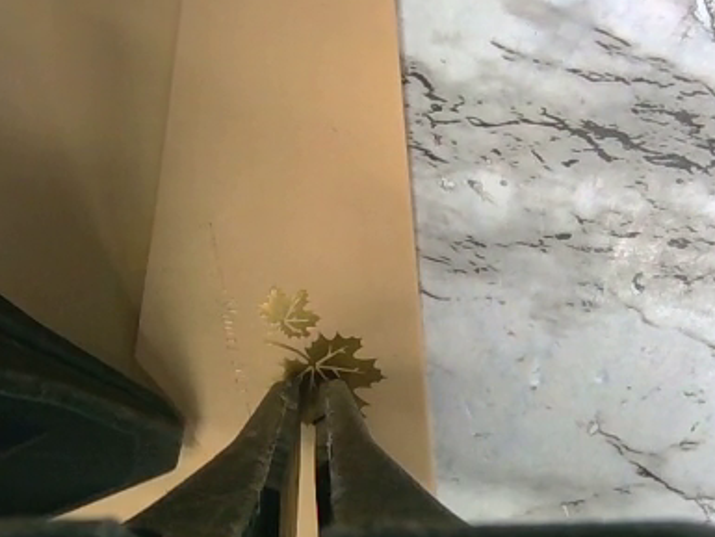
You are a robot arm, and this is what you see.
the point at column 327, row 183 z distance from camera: 13.2 centimetres.
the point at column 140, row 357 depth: 15.3 centimetres.
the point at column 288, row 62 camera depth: 12.4 centimetres.
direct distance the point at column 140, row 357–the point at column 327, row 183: 5.7 centimetres.
